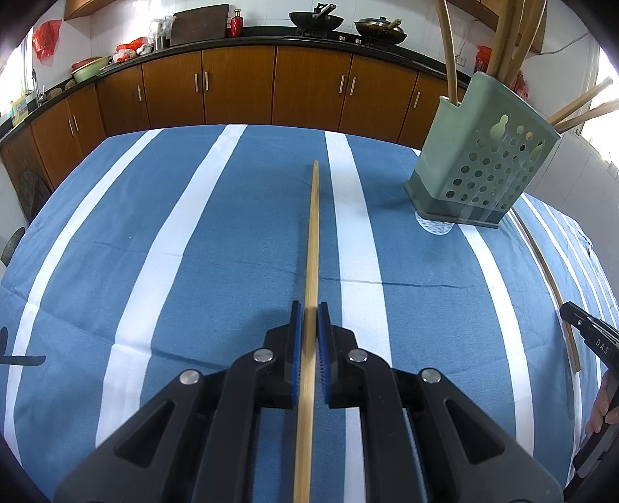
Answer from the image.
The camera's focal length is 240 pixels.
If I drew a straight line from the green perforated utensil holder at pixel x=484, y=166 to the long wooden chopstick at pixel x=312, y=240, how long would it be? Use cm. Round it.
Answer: About 16cm.
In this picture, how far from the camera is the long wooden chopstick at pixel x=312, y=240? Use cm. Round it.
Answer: About 16cm.
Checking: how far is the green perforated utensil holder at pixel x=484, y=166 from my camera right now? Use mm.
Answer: About 154mm.
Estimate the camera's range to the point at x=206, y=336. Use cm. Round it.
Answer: About 11cm.
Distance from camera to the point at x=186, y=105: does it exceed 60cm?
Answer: Yes.
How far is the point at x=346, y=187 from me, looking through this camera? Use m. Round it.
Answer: About 0.21m.
